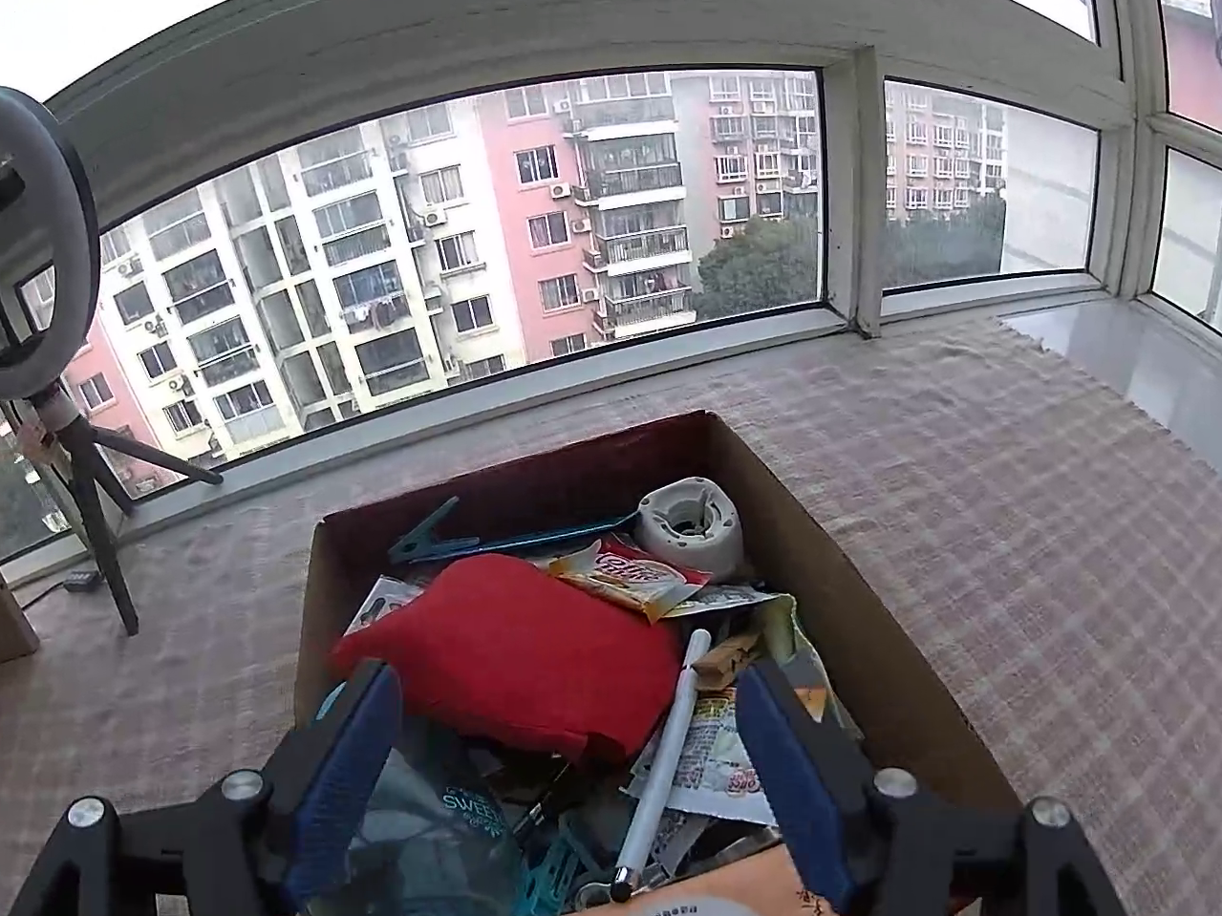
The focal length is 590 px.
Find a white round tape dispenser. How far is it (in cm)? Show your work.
Position in the image: (689, 523)
Edges: (640, 501), (741, 541)
Apparent span = sqrt((741 - 640)^2 + (541 - 501)^2) = 109 px
Real span ≈ 5.9 cm
Depth = focal length * real span / apparent span = 590 * 5.9 / 109 = 31.9 cm
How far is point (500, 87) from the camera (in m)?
0.40
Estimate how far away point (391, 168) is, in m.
0.43
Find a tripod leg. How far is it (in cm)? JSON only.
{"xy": [105, 437], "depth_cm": 39.1}
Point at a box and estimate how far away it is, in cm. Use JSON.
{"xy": [949, 752], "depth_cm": 18.1}
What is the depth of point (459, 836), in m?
0.16
